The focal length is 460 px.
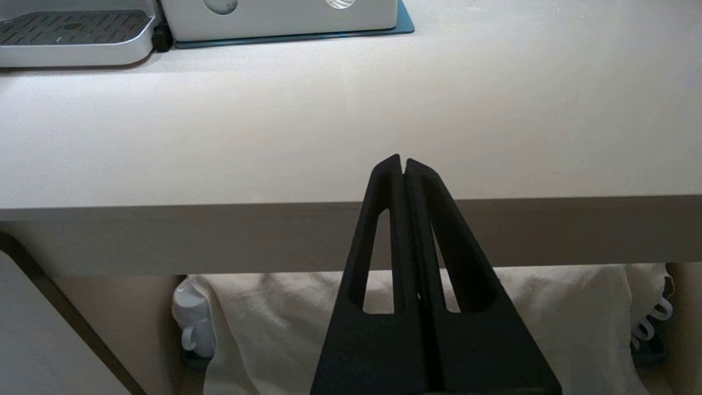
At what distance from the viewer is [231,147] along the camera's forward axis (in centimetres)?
41.8

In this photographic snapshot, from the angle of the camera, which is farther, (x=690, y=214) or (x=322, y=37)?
(x=322, y=37)

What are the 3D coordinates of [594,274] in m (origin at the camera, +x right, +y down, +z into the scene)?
(0.346, 0.109, 0.645)

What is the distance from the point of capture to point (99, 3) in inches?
22.51

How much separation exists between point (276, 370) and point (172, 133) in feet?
1.476

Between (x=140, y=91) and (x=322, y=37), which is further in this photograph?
(x=322, y=37)

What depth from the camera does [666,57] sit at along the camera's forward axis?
0.513m

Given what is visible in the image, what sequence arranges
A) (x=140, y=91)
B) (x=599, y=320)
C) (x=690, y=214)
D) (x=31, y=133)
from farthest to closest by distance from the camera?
(x=599, y=320) > (x=140, y=91) > (x=31, y=133) > (x=690, y=214)

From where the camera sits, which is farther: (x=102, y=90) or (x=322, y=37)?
(x=322, y=37)

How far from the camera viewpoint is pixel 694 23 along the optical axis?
574 millimetres

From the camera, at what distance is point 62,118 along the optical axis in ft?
1.511

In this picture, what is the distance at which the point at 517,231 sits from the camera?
1.269ft

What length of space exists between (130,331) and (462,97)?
502 mm

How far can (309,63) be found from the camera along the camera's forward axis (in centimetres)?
52.5

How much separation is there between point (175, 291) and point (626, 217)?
0.596 m

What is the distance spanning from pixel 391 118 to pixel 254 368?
1.605 ft

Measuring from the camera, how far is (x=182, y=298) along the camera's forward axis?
0.684m

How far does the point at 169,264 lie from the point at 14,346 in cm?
24.3

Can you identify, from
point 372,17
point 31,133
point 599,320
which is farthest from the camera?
point 599,320

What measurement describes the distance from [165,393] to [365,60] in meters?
0.572

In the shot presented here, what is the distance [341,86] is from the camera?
1.599ft

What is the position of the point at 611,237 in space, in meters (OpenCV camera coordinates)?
(0.226, 0.034, 0.393)

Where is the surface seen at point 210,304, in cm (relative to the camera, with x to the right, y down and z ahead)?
(-20.6, 15.8, 68.4)
